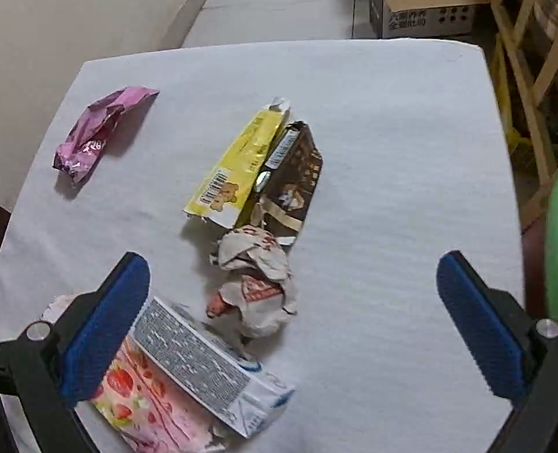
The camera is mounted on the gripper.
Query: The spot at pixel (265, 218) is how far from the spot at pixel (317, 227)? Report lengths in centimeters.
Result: 4.7
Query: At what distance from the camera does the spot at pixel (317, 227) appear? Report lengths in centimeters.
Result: 28.7
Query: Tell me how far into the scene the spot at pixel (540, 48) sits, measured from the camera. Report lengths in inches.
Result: 18.3
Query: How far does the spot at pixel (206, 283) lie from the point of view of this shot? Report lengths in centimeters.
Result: 28.7
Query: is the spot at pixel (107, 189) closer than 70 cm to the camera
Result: yes
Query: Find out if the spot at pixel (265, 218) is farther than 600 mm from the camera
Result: no
